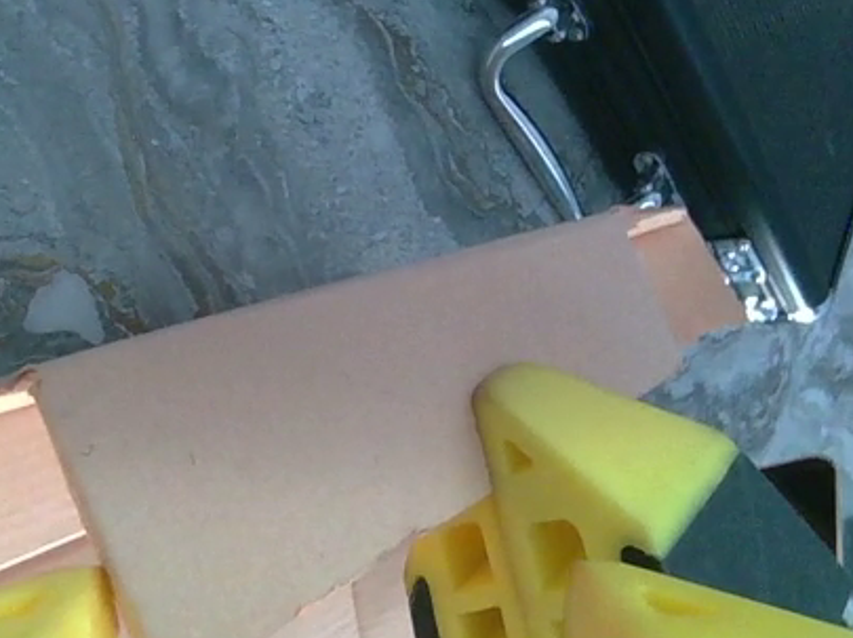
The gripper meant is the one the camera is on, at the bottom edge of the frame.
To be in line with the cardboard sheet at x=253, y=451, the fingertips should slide 1 cm to the left.
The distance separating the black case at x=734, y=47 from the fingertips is 30 cm.
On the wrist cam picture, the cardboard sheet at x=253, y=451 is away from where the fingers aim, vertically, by 1 cm up.
